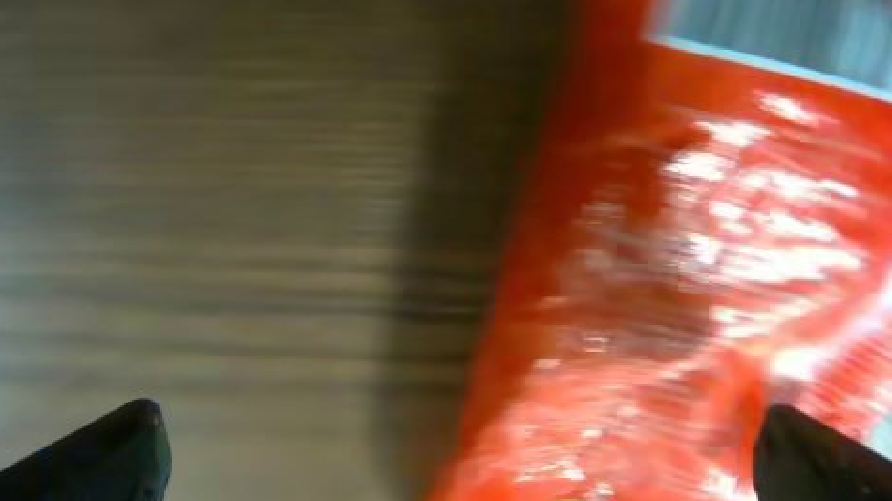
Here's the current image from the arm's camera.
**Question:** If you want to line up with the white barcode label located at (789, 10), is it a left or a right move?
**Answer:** Right

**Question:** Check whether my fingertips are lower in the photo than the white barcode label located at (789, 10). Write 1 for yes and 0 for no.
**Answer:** 1

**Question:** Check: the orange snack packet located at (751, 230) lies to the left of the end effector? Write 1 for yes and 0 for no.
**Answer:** 0

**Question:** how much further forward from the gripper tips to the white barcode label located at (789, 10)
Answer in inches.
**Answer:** ~1.4 inches

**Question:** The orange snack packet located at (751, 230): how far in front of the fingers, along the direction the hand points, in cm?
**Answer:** ~2.7 centimeters

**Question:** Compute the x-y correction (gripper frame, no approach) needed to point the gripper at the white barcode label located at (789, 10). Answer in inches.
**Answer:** 2.2 inches right; 2.3 inches up

